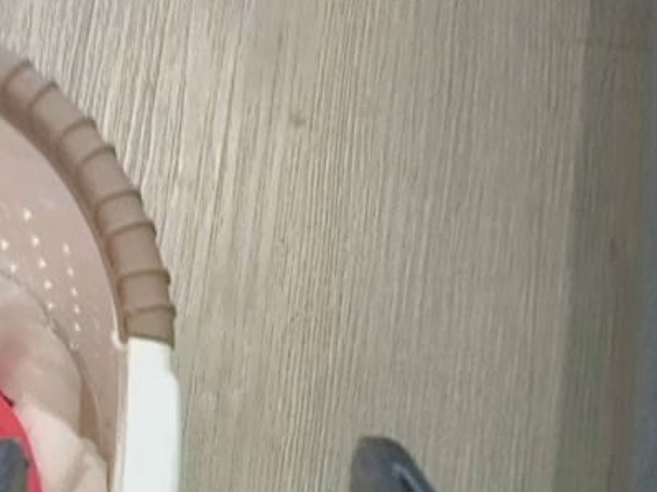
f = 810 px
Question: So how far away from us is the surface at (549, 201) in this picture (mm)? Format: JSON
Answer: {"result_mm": 336}

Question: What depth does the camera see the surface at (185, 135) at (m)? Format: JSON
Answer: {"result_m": 0.324}

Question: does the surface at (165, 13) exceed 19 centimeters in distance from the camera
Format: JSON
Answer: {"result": true}

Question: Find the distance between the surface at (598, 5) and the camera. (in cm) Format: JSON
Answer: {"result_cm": 36.3}

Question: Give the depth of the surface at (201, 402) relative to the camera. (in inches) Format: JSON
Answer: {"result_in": 11.8}

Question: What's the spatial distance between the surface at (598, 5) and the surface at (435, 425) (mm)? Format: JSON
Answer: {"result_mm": 185}

